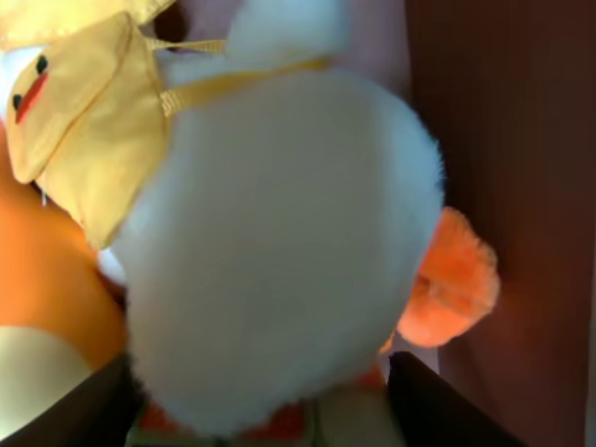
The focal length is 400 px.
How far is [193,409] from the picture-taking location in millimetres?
63

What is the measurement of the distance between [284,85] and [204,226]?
2.8 cm

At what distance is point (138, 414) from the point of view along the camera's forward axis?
2.84 inches

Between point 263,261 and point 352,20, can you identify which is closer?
point 263,261

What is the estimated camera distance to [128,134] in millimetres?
68

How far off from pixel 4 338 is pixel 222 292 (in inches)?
2.56

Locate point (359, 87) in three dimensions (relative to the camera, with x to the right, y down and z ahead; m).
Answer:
(0.011, -0.024, 0.071)

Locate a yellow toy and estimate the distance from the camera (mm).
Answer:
(72,112), 73 mm

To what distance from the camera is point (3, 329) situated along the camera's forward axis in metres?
0.091

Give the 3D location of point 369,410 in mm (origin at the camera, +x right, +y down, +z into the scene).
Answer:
(12, 31, 67)

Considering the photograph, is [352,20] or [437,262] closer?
[437,262]

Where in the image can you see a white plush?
[271, 236]

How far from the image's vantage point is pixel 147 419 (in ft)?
0.214

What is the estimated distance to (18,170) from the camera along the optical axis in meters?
0.083

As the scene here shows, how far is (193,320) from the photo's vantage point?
0.208 feet

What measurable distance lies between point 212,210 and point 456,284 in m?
0.057

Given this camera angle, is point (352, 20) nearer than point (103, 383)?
No

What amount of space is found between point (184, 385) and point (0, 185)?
0.076 m

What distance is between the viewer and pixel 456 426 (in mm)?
62
